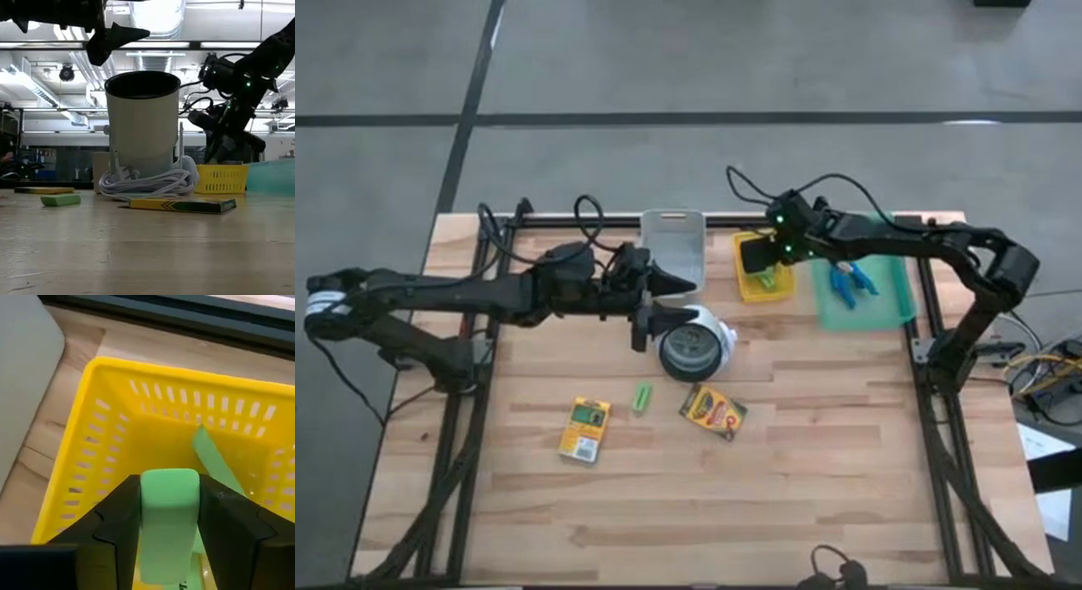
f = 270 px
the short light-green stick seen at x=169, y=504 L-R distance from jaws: Left: 0.3 cm.
